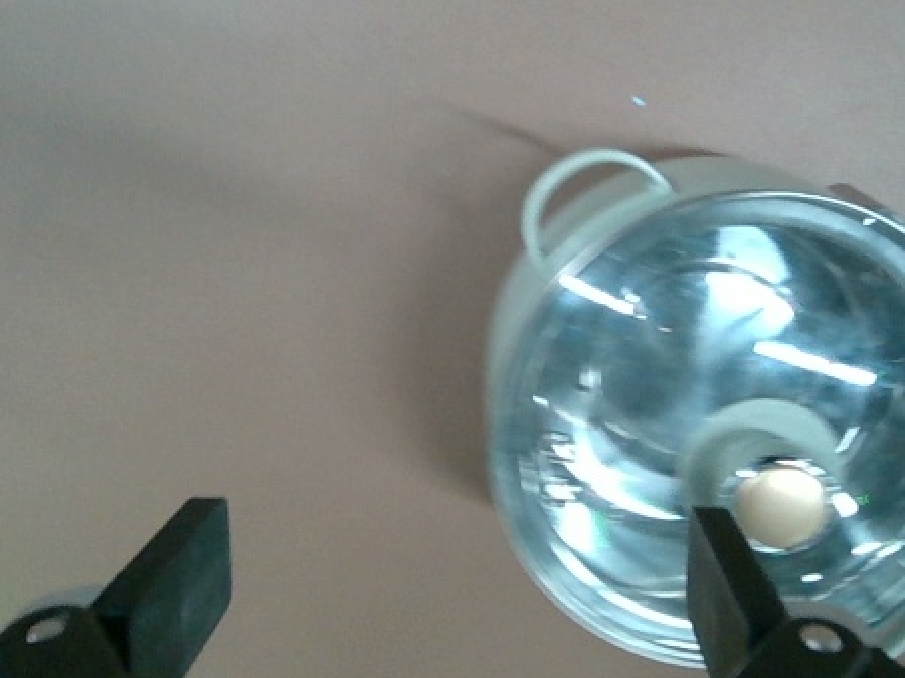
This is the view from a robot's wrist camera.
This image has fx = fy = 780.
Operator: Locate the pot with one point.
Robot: [554, 367]
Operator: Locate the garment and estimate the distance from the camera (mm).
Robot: Not visible.
